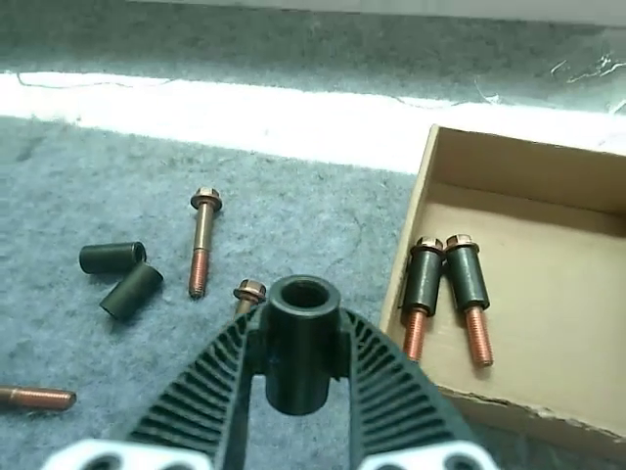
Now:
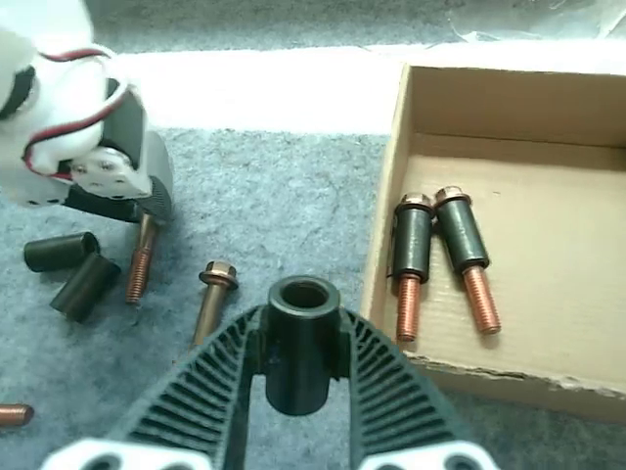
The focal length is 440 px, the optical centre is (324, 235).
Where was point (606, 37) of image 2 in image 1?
[615, 114]
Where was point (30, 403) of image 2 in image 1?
[74, 390]
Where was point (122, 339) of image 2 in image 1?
[161, 340]
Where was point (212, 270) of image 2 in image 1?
[246, 287]
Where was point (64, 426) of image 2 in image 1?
[103, 413]
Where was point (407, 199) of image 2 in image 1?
[422, 241]
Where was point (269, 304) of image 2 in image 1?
on the gripper
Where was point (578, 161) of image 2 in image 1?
[577, 223]
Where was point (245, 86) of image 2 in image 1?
[285, 123]
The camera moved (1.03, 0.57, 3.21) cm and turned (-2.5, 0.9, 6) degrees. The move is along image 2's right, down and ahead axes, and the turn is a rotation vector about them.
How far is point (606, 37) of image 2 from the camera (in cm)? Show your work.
Match in image 1: (615, 114)
Lens distortion: small
With the camera's turn undone = (615, 114) rotated by (2.5, -0.9, -6) degrees = (594, 65)
Shift in y = 65 - 37 = 28 px
Pixels from centre = 65 - 235 = -170 px
Depth = (focal length * move down - pixels from centre * move ahead) / shift = (440 * 0.57 - (-170) * 3.21) / 28 = (250.8 - (-545.7)) / 28 = 796.5 / 28 = 28.4 cm
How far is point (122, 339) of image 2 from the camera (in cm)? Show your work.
Match in image 1: (161, 340)
Lens distortion: small
With the camera's turn undone = (161, 340) rotated by (2.5, -0.9, -6) degrees = (166, 337)
Shift in x = 166 - 122 = 44 px
Pixels from centre = 166 - 324 = -158 px
Depth = (focal length * move right - pixels from centre * move ahead) / shift = (440 * 1.03 - (-158) * 3.21) / 44 = (453.2 - (-507.18)) / 44 = 960.38 / 44 = 21.8 cm
